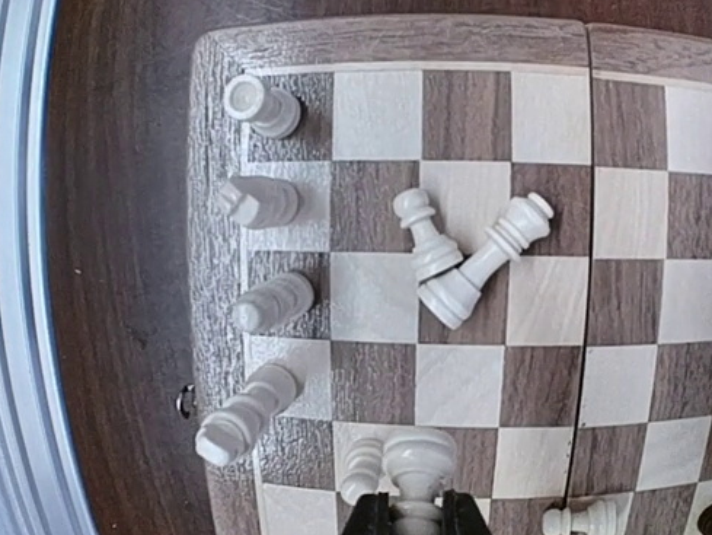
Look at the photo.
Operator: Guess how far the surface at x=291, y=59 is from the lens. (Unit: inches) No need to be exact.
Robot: 6 in
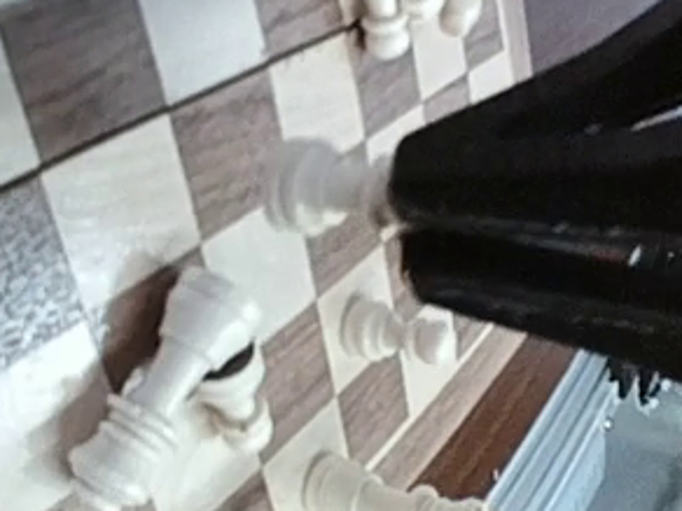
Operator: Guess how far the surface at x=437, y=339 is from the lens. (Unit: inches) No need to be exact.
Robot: 7 in
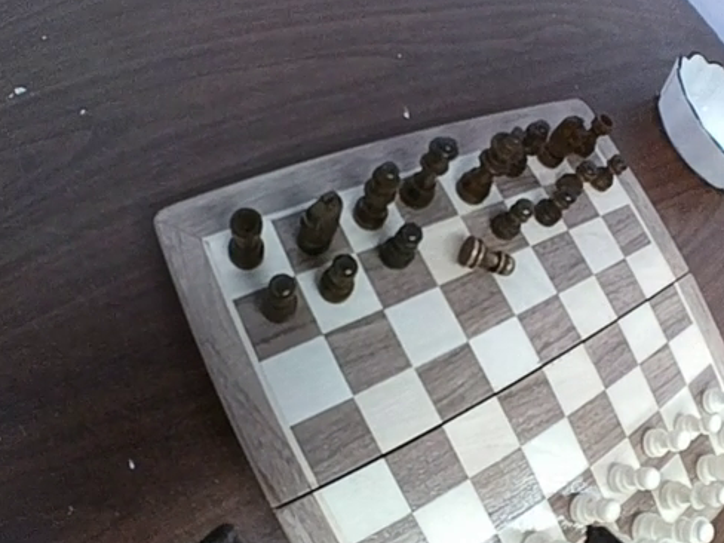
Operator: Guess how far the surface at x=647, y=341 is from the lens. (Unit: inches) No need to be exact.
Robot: 10 in
